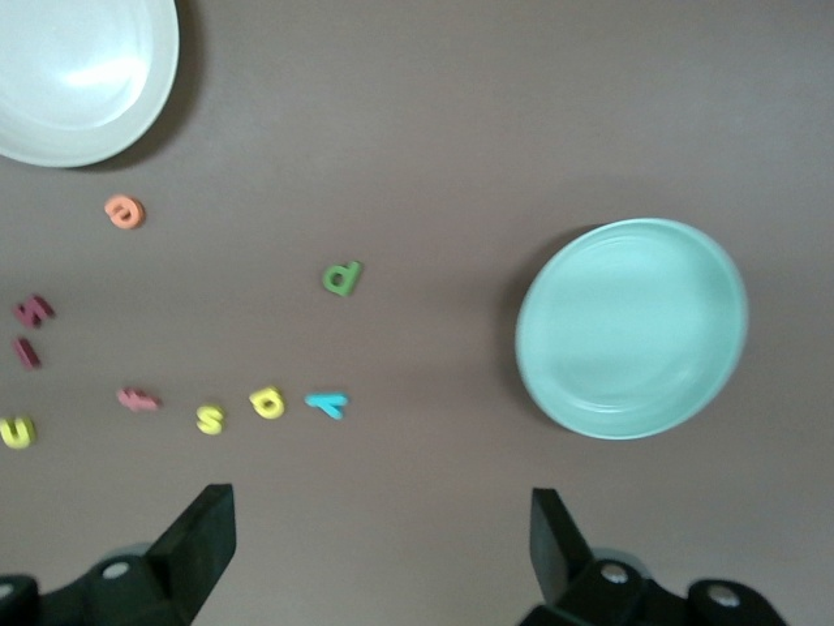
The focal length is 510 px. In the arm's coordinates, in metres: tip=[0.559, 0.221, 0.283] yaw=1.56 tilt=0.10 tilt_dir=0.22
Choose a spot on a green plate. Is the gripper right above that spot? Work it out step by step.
Green plate: at (632, 326)
Where the gripper would land: (396, 312)
Offset right in the picture ≈ 0.212 m
Offset up in the picture ≈ -0.015 m
Picture right, in the arm's axes = (cos(yaw), sin(yaw)) = (cos(1.56), sin(1.56)) = (0.011, 1.000)
Picture up, in the arm's axes = (-sin(yaw), cos(yaw)) = (-1.000, 0.011)
Move = offset right × picture right + offset up × picture up = 0.212 × (0.011, 1.000) + (-0.015) × (-1.000, 0.011) = (0.017, 0.212) m
Target = tip + move = (0.559, 0.221) + (0.017, 0.212) = (0.576, 0.433) m
Length of the move = √(0.017² + 0.212²) = 0.213 m
Lined up (within 0.02 m)? 0.213 ≥ 0.02, so no
